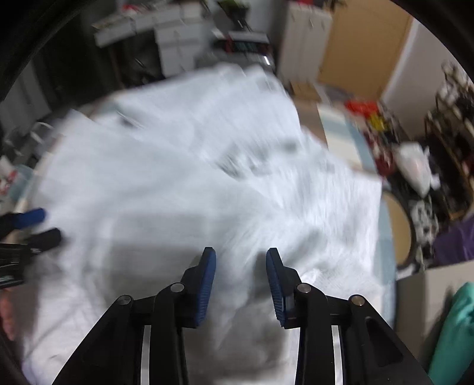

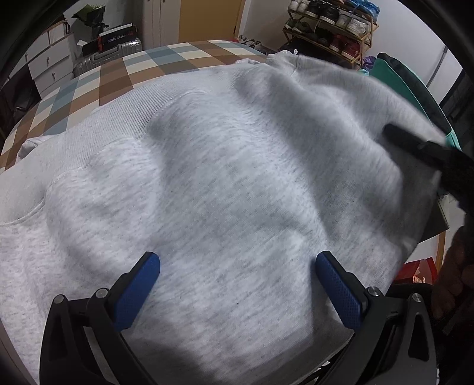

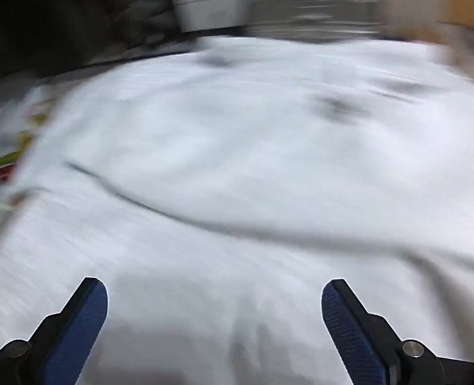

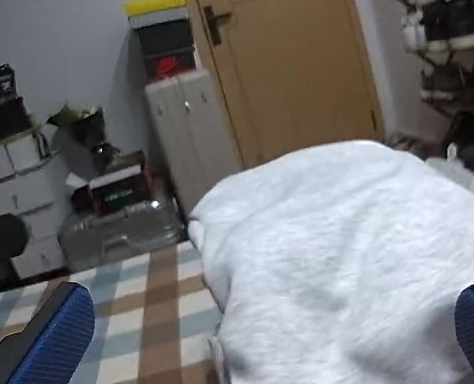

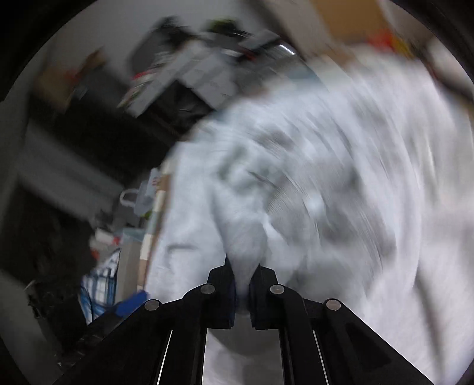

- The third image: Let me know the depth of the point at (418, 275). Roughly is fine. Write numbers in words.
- Seven inches
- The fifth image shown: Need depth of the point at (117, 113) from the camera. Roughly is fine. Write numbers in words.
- Fifty inches
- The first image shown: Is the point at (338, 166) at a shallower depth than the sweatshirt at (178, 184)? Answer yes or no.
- No
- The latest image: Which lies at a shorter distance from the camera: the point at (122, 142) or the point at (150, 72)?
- The point at (150, 72)
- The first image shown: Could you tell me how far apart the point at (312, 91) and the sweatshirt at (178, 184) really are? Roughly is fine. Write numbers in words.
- Forty-three inches
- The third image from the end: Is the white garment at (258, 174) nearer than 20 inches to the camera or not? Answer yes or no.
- Yes
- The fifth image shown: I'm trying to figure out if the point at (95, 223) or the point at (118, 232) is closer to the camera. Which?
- The point at (118, 232)
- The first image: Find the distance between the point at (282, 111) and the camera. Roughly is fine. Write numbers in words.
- Eight inches
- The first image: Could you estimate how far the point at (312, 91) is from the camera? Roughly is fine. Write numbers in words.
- Thirty-five inches
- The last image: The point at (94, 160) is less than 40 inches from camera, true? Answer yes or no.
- No
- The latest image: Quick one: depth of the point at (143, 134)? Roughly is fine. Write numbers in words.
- Sixty-one inches
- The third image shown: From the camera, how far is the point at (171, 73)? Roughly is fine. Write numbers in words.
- Fifteen inches
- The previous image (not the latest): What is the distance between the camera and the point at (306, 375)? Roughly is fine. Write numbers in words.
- Nine inches
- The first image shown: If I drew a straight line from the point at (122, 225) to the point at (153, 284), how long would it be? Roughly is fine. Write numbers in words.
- Two inches
